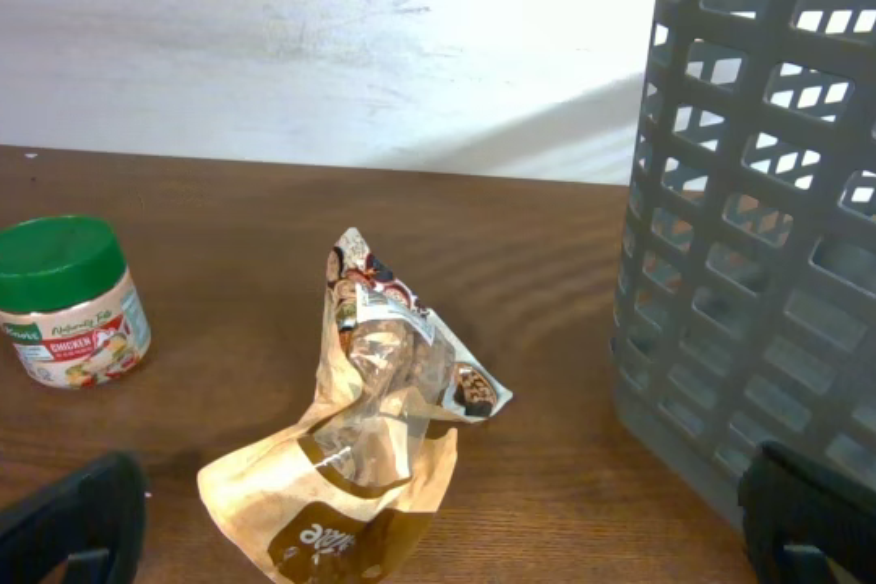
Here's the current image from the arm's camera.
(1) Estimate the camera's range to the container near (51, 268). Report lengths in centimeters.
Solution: 27 cm from the camera.
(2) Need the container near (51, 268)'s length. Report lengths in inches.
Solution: Best guess, 4 in.
